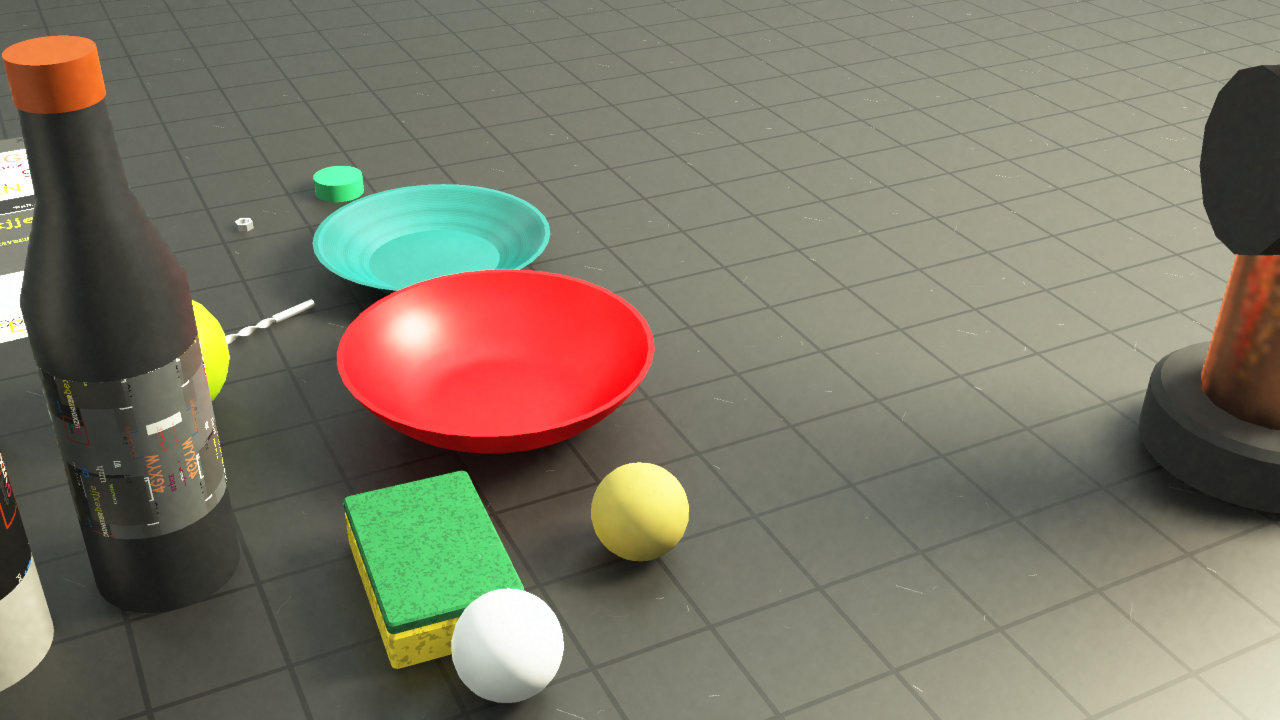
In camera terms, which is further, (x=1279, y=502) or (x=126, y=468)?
(x=1279, y=502)

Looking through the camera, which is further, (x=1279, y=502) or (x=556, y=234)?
(x=556, y=234)

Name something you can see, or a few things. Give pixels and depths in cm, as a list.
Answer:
- ball (639, 511): 55.2 cm
- bottle (116, 347): 47.9 cm

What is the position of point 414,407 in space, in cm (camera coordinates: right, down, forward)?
(-11.5, 2.4, 66.8)

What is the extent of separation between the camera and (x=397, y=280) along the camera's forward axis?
2.560 feet

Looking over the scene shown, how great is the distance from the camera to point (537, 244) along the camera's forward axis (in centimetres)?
79.0

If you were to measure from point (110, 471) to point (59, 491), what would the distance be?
128mm

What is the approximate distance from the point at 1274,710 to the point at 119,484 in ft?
1.502

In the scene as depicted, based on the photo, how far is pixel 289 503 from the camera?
0.608 meters

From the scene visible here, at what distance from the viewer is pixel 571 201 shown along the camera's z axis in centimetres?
88.4

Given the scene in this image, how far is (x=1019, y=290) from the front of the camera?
2.594 ft

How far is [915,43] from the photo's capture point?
1168 millimetres

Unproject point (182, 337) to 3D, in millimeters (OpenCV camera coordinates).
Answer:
(-174, -9, 500)

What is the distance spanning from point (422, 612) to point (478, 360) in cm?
21.8

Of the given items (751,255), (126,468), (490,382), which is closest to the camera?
(126,468)

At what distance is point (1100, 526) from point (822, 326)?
206mm

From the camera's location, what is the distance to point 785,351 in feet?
2.388

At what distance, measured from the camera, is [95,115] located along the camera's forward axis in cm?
45.4
